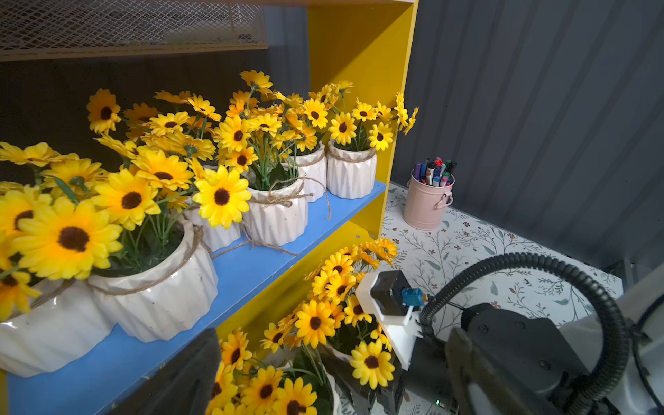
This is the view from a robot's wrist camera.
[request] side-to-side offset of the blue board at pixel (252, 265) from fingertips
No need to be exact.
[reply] Just about 10 cm left.
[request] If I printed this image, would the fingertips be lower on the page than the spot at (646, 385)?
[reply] No.
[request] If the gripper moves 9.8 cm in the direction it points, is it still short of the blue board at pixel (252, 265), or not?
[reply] Yes.
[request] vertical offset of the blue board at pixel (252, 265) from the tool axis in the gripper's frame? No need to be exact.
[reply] Shift 11 cm down.
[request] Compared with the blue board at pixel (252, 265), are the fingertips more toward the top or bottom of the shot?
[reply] The fingertips are closer to the bottom edge than the blue board at pixel (252, 265).
